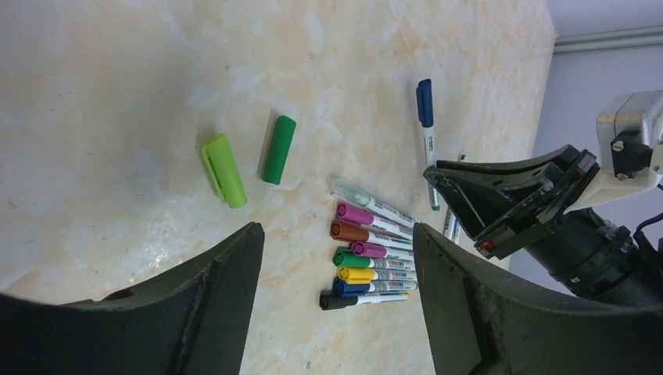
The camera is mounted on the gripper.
(1) Tell me whether the yellow-ended pen at pixel (353, 275) is left or right of the end effector.
Solution: Right
(2) Left of the end effector or right of it, where's the pen cap at pixel (217, 152)?
Solution: Left
